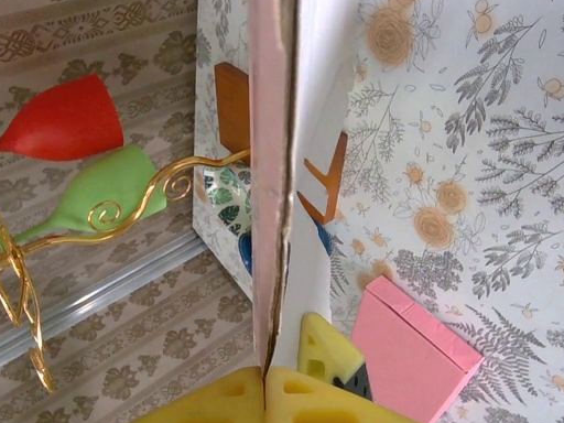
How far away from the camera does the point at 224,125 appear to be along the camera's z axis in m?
0.586

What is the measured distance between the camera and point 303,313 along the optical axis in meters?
0.243

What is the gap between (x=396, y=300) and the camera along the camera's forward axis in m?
0.470

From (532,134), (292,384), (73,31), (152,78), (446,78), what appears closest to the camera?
(292,384)

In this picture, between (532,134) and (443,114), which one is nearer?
(532,134)

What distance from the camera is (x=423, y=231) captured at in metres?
0.419

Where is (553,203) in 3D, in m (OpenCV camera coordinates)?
(0.191, -0.006, 0.311)

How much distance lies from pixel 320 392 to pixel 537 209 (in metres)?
0.306

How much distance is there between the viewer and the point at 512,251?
35.3 cm

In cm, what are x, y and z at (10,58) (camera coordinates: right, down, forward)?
(-29.3, -16.5, 45.0)

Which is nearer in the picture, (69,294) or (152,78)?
(152,78)

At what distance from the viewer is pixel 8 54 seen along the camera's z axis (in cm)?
44.6

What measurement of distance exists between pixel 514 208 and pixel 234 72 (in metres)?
0.349

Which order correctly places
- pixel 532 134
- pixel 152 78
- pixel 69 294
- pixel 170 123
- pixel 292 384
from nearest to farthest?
pixel 292 384
pixel 532 134
pixel 152 78
pixel 170 123
pixel 69 294

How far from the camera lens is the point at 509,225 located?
0.345 metres

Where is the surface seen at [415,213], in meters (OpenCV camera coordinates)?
(0.127, 0.002, 0.416)

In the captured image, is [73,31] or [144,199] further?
[73,31]

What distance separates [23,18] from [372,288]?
0.468m

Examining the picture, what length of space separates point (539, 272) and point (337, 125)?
21.8 centimetres

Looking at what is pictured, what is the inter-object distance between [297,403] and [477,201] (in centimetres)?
32.8

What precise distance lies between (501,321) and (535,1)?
10.31 inches

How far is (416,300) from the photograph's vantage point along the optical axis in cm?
47.1

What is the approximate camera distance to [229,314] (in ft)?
3.051
